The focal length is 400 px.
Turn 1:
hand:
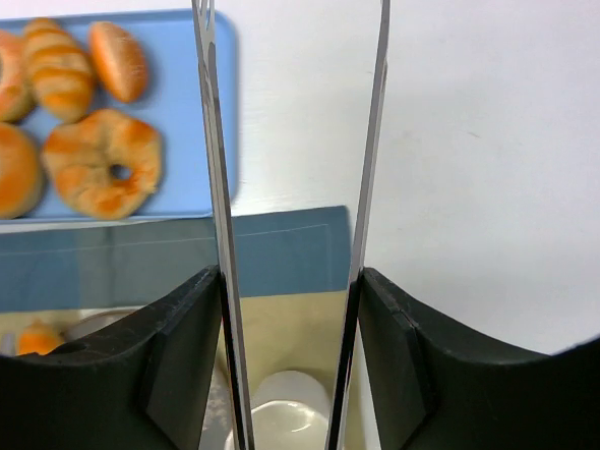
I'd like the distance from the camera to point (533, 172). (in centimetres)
39.5 cm.
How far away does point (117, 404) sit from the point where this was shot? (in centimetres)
6.2 cm.
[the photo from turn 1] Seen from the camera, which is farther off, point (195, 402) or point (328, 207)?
Point (328, 207).
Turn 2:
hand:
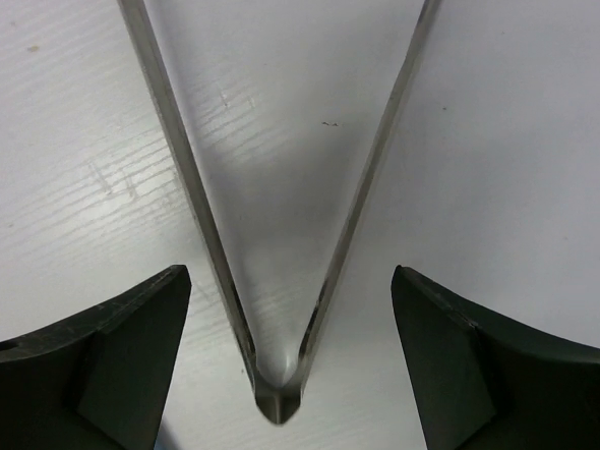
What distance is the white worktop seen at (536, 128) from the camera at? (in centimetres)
16.8 cm.
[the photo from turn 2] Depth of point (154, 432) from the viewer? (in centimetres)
11.4 cm.
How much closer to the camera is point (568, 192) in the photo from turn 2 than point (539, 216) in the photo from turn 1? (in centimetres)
21.6 cm.
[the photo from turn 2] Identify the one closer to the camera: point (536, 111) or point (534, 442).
Point (534, 442).
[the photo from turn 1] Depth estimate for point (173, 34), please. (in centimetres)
41.4 cm.
